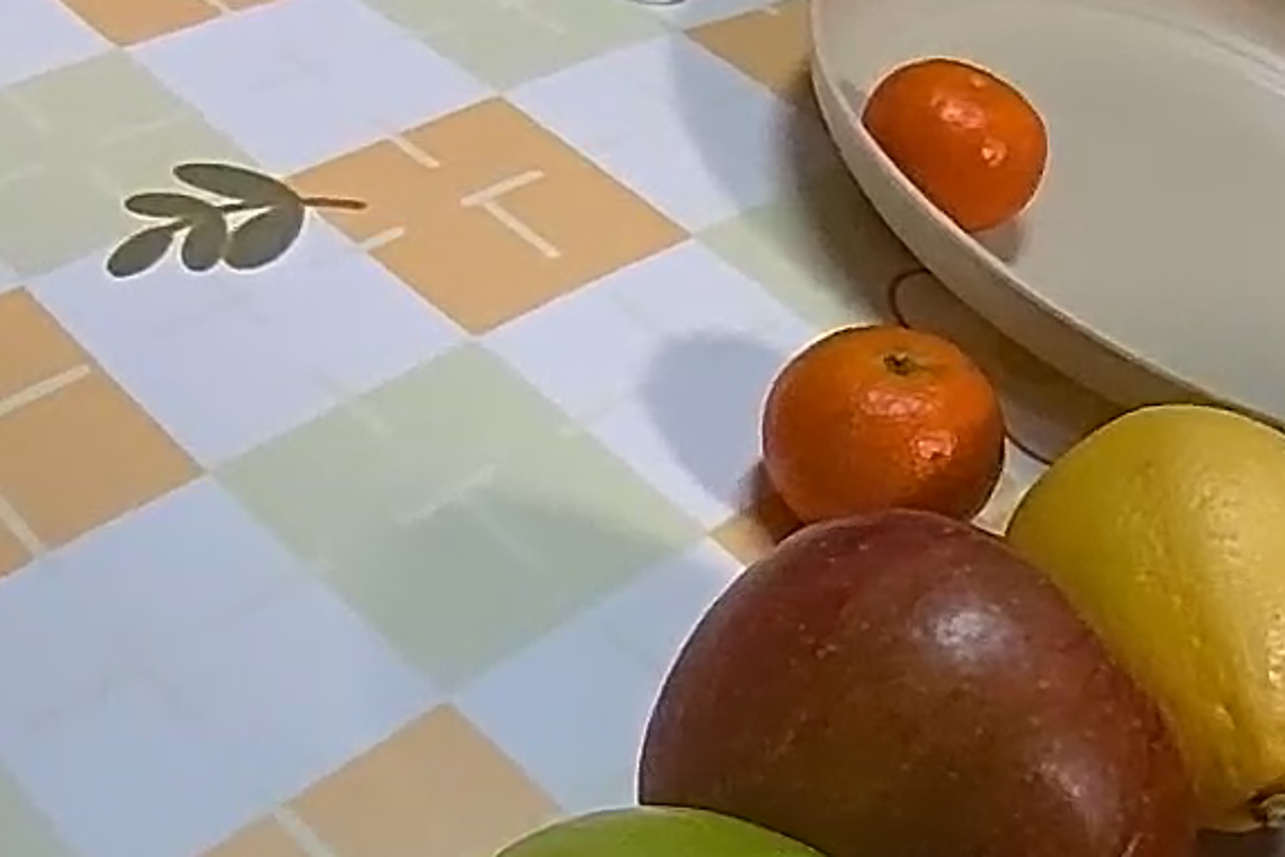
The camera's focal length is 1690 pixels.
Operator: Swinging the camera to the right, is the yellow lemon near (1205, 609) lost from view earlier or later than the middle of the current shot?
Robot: later
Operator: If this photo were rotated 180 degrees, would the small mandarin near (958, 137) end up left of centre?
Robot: yes
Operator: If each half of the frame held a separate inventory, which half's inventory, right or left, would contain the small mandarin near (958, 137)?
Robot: right
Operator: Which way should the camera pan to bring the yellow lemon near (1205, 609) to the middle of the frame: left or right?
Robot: right
